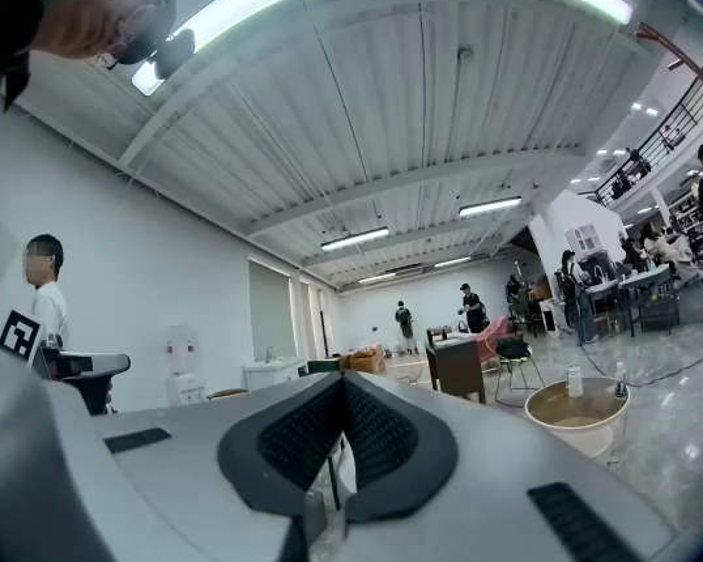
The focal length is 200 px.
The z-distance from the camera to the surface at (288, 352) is 365.8 centimetres.
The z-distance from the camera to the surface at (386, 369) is 456.2 centimetres.
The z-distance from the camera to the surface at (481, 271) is 505.2 centimetres.
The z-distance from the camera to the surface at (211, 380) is 176.2 centimetres.
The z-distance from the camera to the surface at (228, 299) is 233.7 centimetres.
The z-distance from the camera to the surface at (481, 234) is 461.1 centimetres.
